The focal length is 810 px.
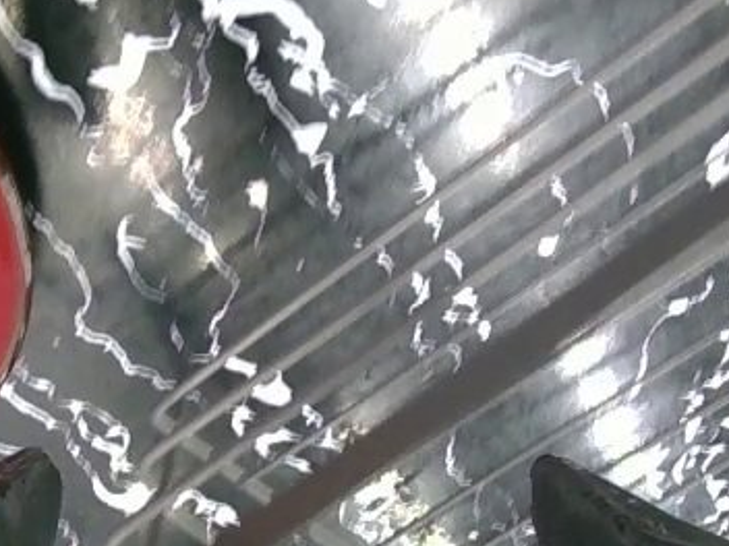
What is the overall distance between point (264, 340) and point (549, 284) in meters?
0.091

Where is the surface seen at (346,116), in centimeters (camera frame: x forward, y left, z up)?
(21.7, 0.5, 4.0)

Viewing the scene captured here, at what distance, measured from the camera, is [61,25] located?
191 millimetres

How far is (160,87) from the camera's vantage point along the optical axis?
20.3 centimetres

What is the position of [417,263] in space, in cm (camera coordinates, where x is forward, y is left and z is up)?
(24.6, -1.6, 0.2)

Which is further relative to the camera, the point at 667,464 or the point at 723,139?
the point at 667,464

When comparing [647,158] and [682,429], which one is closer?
[647,158]

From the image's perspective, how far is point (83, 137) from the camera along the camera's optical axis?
205mm

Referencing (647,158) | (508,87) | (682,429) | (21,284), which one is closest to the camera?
(21,284)

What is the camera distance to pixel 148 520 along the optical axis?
0.281m

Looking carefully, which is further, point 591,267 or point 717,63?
point 591,267

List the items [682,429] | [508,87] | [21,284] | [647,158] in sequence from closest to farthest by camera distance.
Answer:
1. [21,284]
2. [508,87]
3. [647,158]
4. [682,429]

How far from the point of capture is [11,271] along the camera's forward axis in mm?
196

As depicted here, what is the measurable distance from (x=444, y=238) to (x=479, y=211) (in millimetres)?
13

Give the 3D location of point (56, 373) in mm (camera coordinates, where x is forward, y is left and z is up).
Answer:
(240, 94, -31)

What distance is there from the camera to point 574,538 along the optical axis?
0.414 ft

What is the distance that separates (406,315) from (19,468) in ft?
0.491

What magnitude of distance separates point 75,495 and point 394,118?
0.544 feet

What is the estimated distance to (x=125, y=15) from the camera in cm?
19.3

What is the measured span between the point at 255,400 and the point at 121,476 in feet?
0.183

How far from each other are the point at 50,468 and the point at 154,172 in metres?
0.099

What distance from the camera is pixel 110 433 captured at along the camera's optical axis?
0.256m

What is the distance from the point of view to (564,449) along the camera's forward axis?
303 millimetres
